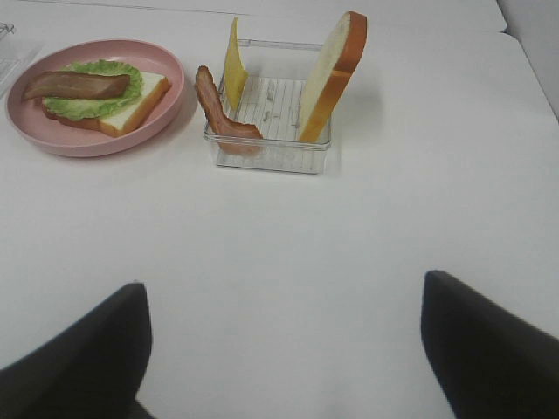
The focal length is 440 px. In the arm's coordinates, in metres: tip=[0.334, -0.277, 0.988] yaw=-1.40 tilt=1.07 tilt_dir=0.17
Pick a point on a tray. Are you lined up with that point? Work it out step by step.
Tray: pixel (272, 153)
Where the gripper would land if it went straight down: below the image
Error right in the image ≈ 0.001 m
Error up in the image ≈ 0.272 m
Image right, in the arm's axes = (cos(yaw), sin(yaw)) = (cos(-1.40), sin(-1.40)) = (0.170, -0.985)
Image up, in the arm's axes = (-sin(yaw), cos(yaw)) = (0.985, 0.170)
Move = error right × image right + error up × image up = 0.001 × (0.170, -0.985) + 0.272 × (0.985, 0.170) = (0.268, 0.045) m
New position = tip + move = (0.334, -0.277) + (0.268, 0.045) = (0.602, -0.232) m
Length of the move = √(0.268² + 0.045²) = 0.272 m
Lined up (within 0.02 m)? 0.272 ≥ 0.02, so no
